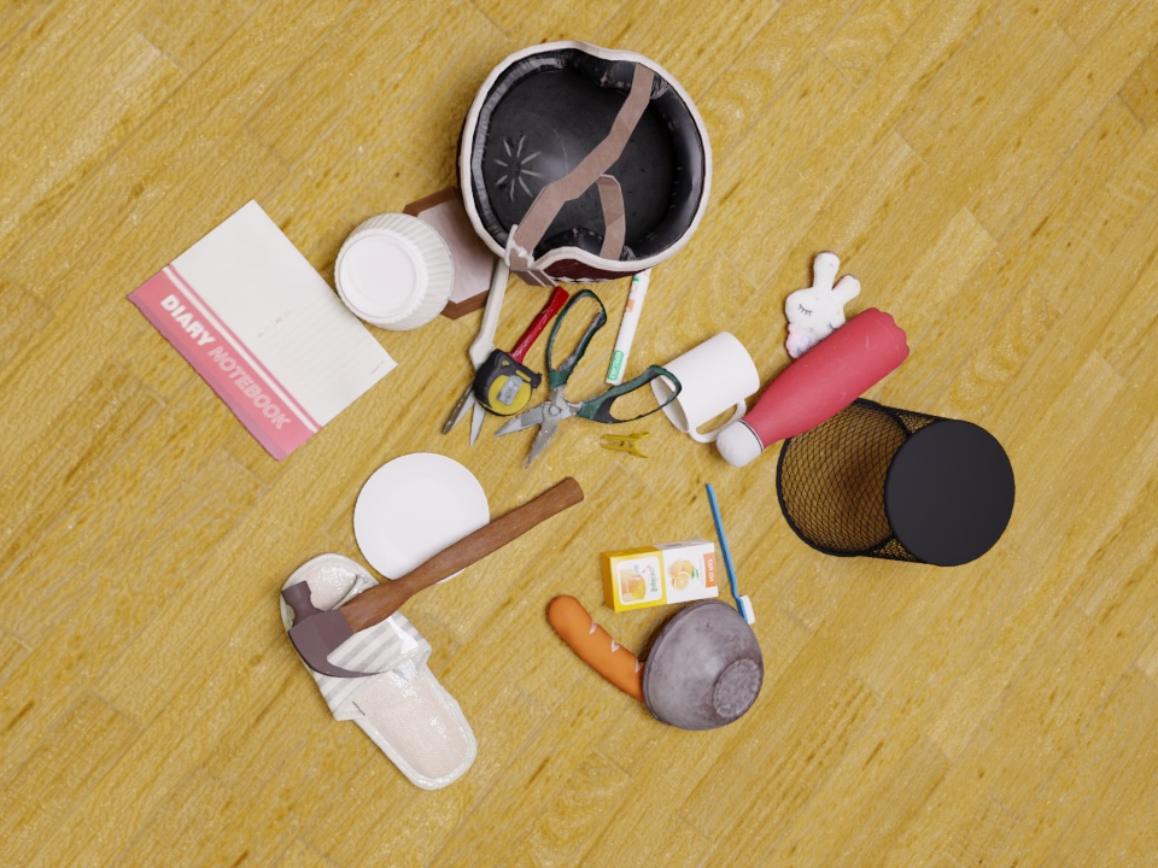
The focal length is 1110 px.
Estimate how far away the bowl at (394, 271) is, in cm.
106.2
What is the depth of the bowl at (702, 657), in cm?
116.7
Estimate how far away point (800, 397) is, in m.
1.15
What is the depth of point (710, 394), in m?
1.15
